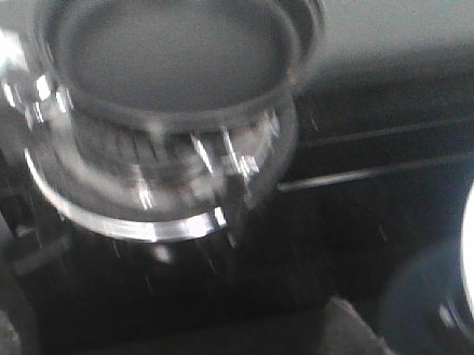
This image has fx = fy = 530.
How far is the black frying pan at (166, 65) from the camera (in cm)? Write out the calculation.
Real span ≈ 14.1 cm
Edges: (42, 65), (303, 65)
Apparent span = 303 - 42 = 261 px
Distance from the camera = focal length × real span / apparent span = 530 × 14.1 / 261 = 28.6 cm
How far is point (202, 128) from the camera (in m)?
0.263
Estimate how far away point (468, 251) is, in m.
0.259
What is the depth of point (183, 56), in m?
0.304
